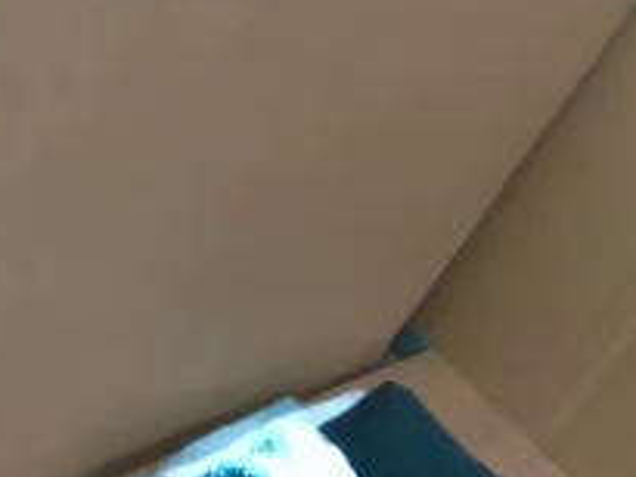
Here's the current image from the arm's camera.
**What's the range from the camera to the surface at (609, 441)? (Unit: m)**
around 1.038 meters

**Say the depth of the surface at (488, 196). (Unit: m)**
around 1.027 meters

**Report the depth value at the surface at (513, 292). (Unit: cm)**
around 107.9 centimeters

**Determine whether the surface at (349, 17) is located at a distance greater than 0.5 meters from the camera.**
yes

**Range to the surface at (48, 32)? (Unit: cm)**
around 45.9 centimeters

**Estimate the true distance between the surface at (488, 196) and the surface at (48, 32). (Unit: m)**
around 0.644 meters

